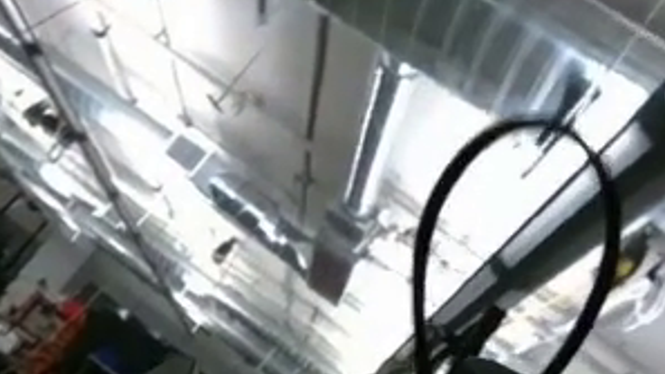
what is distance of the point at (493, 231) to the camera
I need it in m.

~3.39 m

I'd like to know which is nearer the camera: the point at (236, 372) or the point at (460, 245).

the point at (460, 245)

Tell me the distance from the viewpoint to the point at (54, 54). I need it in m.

~5.21 m

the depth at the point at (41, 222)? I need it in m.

~5.23 m

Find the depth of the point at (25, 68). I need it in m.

~5.21 m

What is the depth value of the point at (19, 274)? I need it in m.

~5.09 m

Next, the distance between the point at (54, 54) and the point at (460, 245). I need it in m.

~3.30 m

